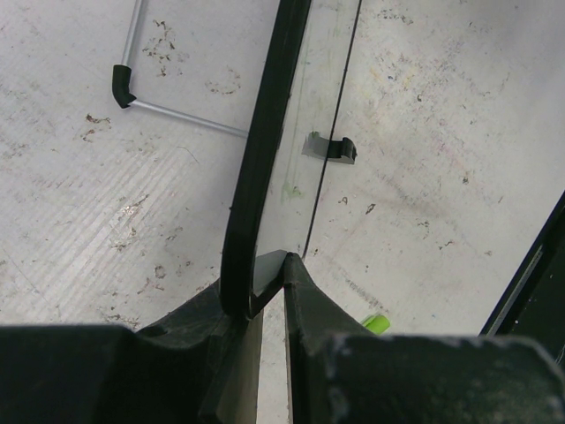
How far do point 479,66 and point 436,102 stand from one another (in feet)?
0.186

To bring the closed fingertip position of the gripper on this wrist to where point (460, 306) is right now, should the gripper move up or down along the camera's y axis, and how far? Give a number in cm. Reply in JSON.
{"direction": "down", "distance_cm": 6.4}

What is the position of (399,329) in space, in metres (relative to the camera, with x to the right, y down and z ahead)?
(0.097, 0.097, 0.312)

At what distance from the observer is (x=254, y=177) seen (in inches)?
2.85

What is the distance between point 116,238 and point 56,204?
0.042m

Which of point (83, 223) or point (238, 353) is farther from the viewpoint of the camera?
point (83, 223)

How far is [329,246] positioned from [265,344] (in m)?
0.087

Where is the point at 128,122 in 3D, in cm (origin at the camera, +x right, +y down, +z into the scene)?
(-10.2, -5.9, 25.2)

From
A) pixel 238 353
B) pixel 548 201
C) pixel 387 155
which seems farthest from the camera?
pixel 548 201

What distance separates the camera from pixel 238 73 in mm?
272

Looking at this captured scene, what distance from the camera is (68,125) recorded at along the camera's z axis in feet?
0.796

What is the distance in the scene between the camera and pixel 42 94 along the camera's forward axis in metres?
0.238

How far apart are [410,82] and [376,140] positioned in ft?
0.191

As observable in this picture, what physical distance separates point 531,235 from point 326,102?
232 millimetres

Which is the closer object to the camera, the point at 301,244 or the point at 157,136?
the point at 157,136

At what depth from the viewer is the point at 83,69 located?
24.4cm

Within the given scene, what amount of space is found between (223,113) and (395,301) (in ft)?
0.656

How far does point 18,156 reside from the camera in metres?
0.235

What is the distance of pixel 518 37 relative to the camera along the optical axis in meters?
0.341

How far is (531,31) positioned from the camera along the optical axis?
34.5 centimetres

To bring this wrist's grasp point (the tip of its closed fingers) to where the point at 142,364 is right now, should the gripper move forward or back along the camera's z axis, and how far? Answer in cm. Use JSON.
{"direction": "back", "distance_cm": 10.9}

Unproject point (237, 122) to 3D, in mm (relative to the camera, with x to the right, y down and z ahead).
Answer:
(-32, -63, 272)

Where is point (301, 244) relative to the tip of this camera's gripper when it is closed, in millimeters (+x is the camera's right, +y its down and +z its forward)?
(19, 5, 135)

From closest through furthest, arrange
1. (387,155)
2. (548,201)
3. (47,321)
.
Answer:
(47,321)
(387,155)
(548,201)

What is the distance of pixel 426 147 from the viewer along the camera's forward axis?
0.316 metres

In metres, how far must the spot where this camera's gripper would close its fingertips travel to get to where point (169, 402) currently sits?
0.100
